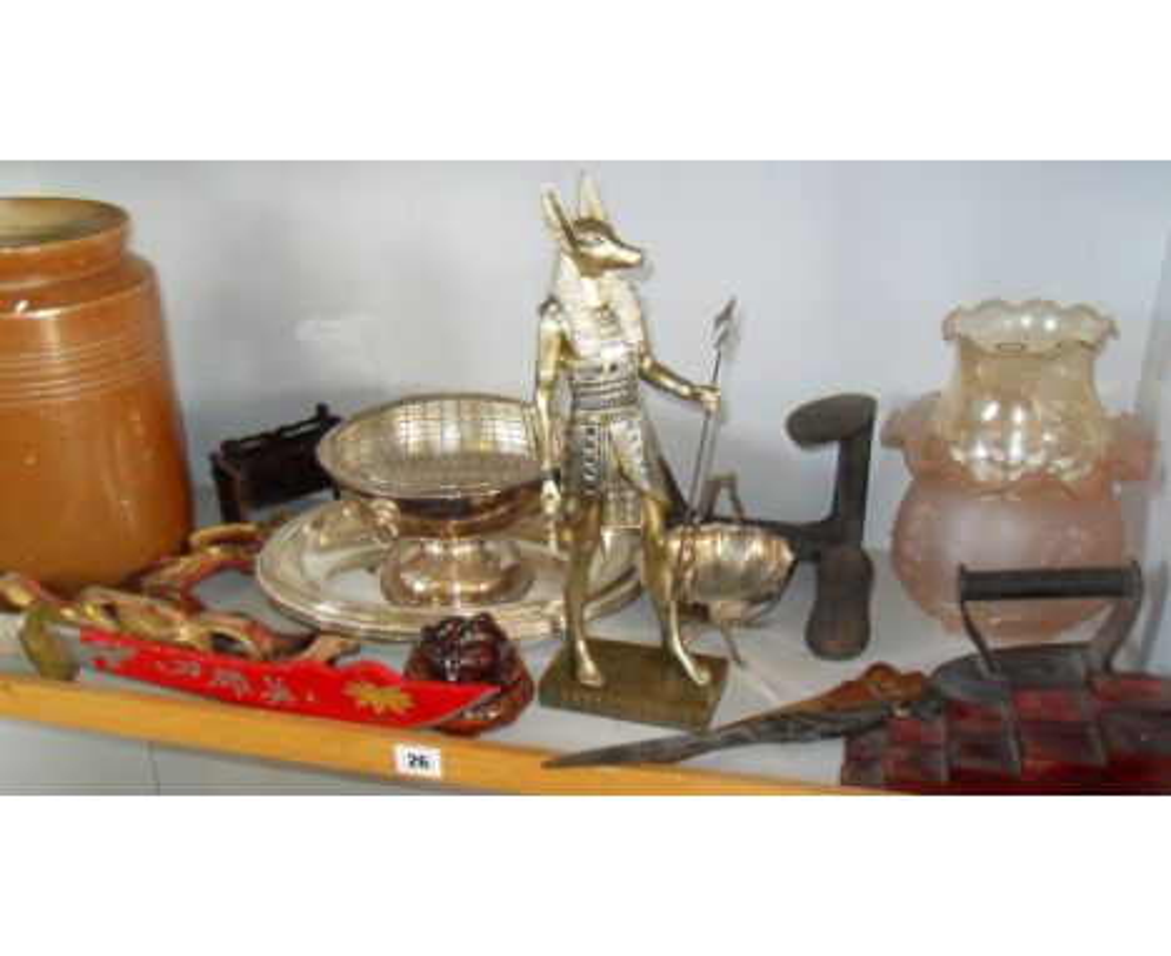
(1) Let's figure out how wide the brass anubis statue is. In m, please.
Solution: 0.13
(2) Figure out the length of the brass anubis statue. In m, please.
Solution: 0.36
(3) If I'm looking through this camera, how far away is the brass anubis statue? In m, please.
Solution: 1.39
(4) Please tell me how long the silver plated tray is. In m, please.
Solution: 0.32
